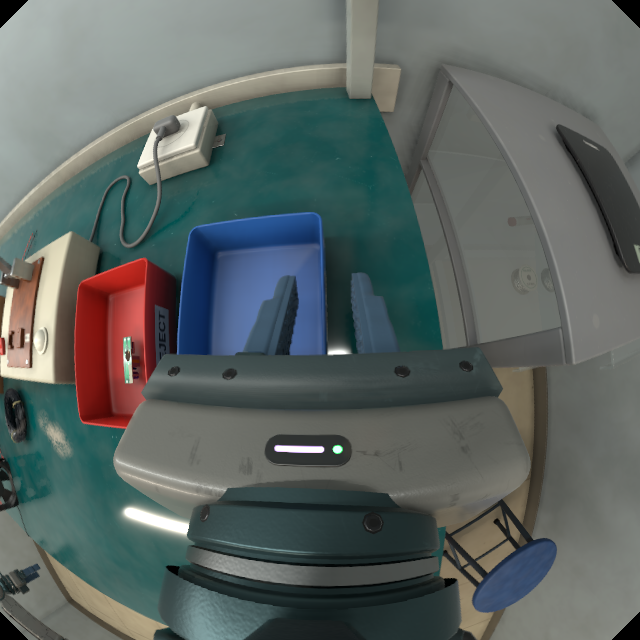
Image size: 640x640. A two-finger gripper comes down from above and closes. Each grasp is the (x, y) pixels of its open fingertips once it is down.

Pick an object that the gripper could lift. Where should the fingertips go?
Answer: [[121, 362], [151, 346]]

